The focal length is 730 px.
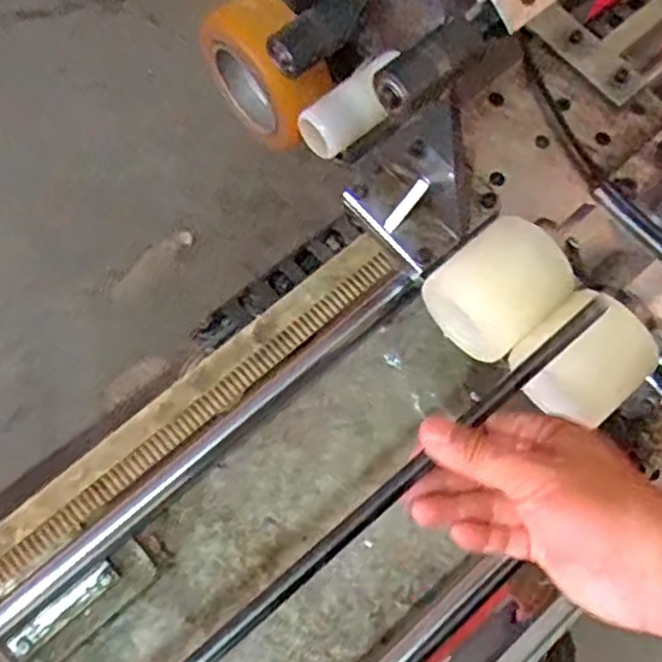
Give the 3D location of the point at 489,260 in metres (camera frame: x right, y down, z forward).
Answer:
(0.099, -0.044, 0.454)

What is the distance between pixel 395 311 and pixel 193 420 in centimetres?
22.3

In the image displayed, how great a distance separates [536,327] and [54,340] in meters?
1.336

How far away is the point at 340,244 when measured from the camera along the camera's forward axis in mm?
1010

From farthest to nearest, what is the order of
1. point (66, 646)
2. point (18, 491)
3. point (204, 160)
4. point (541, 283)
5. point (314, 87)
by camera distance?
point (204, 160), point (18, 491), point (66, 646), point (314, 87), point (541, 283)

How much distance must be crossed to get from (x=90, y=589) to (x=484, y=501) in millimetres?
383

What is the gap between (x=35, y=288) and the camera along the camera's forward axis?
1.554 meters

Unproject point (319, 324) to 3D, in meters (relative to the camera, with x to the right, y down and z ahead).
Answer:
(-0.011, -0.007, 0.715)

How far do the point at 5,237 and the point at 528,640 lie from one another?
4.401 ft

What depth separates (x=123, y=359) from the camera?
1.612 metres

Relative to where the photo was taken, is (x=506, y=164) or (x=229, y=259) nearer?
(x=506, y=164)

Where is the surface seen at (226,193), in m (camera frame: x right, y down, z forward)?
(-0.219, -0.290, 1.530)

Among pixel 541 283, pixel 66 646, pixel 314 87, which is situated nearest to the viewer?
pixel 541 283

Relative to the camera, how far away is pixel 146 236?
62.11 inches

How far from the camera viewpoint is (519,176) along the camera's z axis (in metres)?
0.673

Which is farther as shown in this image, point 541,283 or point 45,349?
point 45,349

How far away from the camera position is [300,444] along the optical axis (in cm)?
67.5

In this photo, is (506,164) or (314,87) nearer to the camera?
(314,87)

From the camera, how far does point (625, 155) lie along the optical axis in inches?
26.52

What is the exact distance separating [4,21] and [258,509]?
60.43 inches

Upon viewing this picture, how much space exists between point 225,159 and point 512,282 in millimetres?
1142

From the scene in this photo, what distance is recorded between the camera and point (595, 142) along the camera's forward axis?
68.7 cm

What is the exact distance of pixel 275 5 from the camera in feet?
1.775
